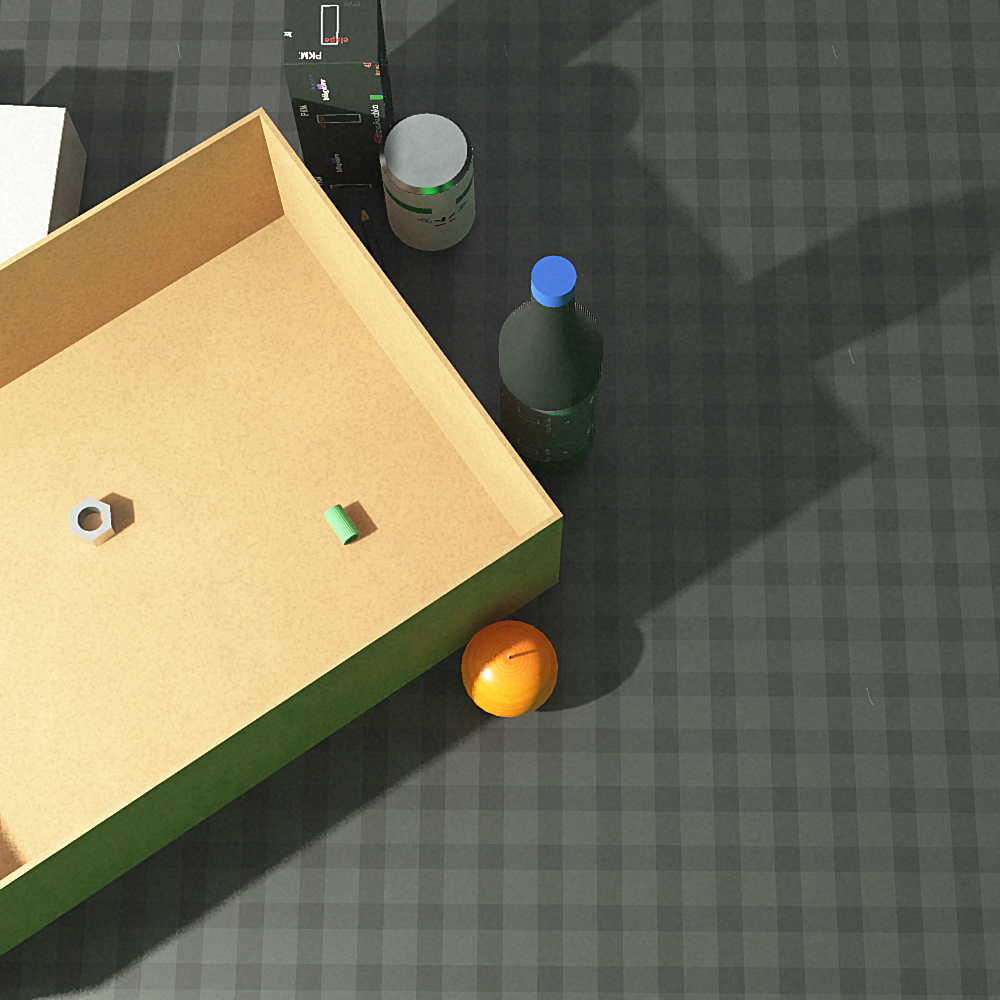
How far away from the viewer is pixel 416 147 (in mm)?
1529

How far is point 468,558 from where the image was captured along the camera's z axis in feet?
5.028

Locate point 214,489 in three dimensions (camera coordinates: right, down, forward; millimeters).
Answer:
(-230, -8, 1553)

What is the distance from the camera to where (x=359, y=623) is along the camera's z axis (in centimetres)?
151.7

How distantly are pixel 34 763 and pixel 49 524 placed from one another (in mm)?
193

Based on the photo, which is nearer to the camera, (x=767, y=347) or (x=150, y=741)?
(x=150, y=741)

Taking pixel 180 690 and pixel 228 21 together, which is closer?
pixel 180 690

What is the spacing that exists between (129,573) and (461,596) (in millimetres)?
305

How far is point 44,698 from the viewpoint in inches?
59.05

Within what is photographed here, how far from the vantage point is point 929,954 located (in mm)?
1435

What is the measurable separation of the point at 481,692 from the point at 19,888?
0.361 m

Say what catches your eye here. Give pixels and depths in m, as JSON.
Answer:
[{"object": "can", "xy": [428, 180], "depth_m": 1.520}, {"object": "nut", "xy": [83, 513], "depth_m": 1.538}]

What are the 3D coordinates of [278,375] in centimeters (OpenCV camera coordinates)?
(-18.2, -10.2, 158.4)

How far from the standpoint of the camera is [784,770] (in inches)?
58.25

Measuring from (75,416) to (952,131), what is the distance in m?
0.779

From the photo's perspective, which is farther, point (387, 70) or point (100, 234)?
point (387, 70)

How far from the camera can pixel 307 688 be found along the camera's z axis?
1338mm

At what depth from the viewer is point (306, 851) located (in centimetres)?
146.3
